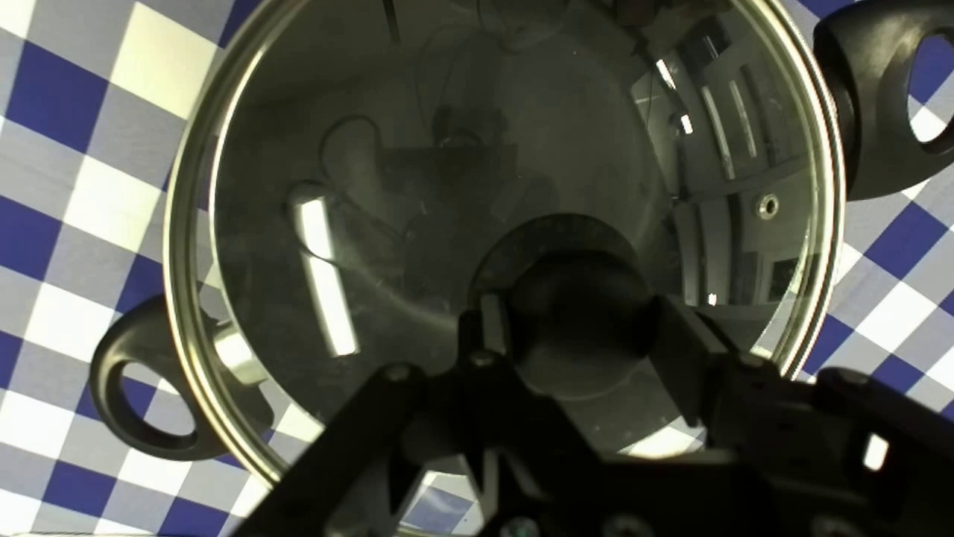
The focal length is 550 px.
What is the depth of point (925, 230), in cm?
36.5
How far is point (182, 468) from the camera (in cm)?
40.0
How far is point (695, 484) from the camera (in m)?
0.092
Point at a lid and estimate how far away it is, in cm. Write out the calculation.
Location: (438, 181)
Opposite edges: (167, 261), (833, 127)
Size in the image = √((833 − 167)² + (261 − 127)²) = 679 px
Actual size ≈ 23.1 cm
Distance = focal length × actual size ÷ size in the image = 550 × 23.1 ÷ 679 = 18.7 cm
